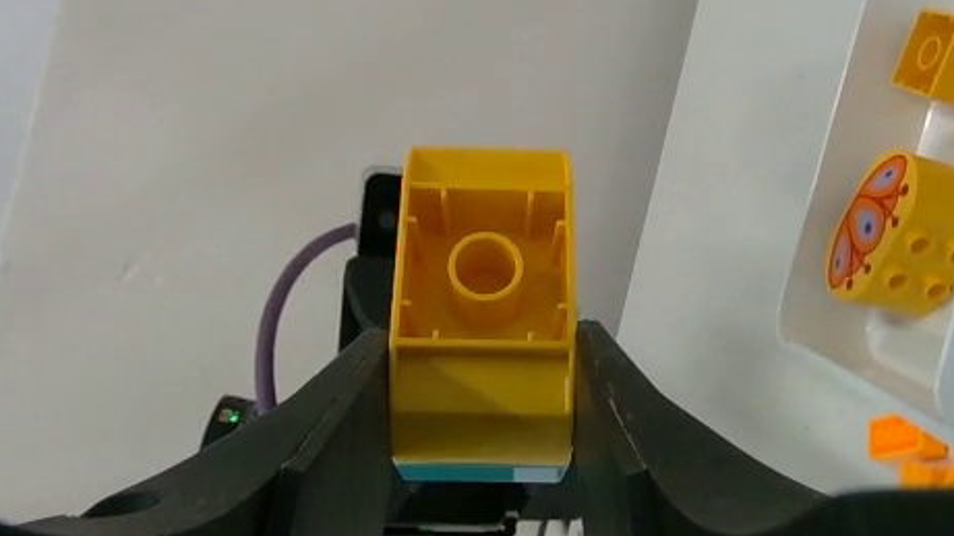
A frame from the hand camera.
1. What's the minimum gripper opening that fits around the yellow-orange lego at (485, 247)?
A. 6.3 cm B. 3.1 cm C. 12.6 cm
B
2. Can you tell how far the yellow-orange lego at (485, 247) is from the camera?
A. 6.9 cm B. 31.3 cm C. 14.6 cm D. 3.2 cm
C
